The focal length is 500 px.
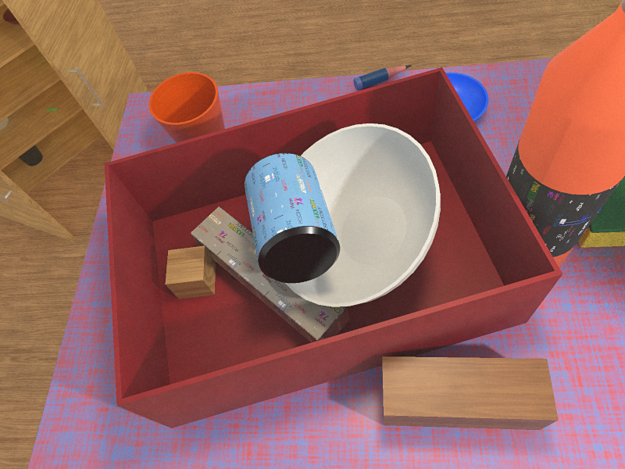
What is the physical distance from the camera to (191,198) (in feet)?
2.008

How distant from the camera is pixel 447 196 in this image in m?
0.594

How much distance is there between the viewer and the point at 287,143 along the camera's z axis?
57.2cm

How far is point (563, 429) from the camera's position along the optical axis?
45.9 centimetres

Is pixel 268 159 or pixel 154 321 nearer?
pixel 268 159

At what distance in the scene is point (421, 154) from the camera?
460 millimetres

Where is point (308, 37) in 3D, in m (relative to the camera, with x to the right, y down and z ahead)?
(-0.017, -0.764, 1.925)

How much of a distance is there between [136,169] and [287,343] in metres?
0.252

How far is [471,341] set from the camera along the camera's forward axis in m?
0.509

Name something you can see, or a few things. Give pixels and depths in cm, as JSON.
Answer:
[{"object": "box", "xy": [276, 295], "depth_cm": 51.1}, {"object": "marker", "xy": [377, 76], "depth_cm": 68.9}, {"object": "bowl", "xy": [373, 211], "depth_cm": 53.4}, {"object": "can", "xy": [290, 219], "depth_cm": 41.9}]

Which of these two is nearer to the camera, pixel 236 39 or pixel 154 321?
pixel 154 321

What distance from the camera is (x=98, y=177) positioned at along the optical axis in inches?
67.28

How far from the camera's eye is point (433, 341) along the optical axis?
18.98 inches

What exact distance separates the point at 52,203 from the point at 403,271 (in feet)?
5.080

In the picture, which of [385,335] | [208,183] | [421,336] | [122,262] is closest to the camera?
[385,335]

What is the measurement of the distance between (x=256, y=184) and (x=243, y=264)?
107mm

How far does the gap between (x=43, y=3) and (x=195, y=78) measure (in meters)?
0.918

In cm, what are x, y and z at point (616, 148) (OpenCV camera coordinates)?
(21.6, -6.1, 35.1)
